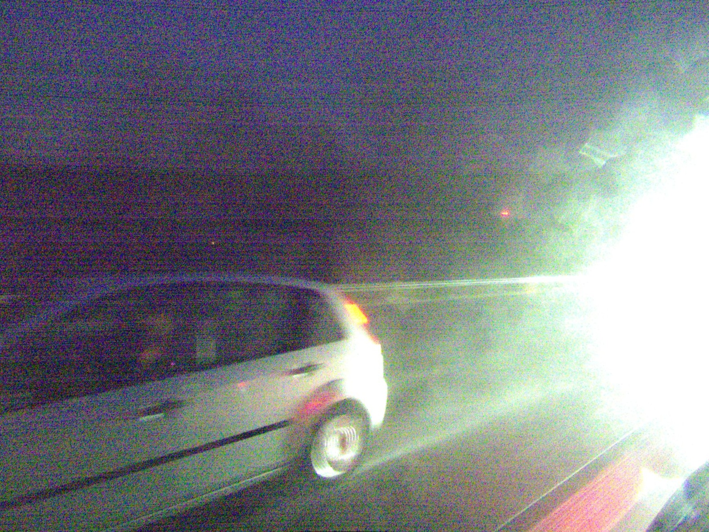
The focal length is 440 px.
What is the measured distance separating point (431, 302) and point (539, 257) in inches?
947

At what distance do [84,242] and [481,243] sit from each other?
85.8 ft

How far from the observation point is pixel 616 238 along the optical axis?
56.9 meters

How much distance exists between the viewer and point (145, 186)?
1596 cm

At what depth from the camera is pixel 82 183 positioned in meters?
17.0

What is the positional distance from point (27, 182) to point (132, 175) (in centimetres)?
506

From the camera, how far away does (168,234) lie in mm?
17154

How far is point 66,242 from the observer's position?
1473 centimetres

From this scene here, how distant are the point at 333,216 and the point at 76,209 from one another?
13449mm

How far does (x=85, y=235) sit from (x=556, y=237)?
3645 centimetres

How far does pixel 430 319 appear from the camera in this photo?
455 inches

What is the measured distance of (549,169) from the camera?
3938 centimetres

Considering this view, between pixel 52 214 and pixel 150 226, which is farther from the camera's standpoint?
pixel 52 214

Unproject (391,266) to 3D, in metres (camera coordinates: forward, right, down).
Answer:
(25.98, 2.23, 0.02)

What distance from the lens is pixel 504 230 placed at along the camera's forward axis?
32142 mm

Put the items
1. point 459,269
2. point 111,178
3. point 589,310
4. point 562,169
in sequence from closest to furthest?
point 589,310 < point 111,178 < point 459,269 < point 562,169

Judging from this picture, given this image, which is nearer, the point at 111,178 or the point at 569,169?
the point at 111,178

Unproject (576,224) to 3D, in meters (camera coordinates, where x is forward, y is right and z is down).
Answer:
(46.48, 23.33, -4.22)

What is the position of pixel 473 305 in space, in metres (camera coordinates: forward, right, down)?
(15.37, 4.16, 1.32)

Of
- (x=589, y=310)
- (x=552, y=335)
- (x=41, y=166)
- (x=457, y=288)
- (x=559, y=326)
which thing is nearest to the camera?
(x=552, y=335)

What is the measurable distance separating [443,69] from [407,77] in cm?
10

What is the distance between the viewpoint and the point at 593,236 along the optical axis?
43.9 meters

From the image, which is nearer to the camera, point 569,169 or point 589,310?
point 589,310
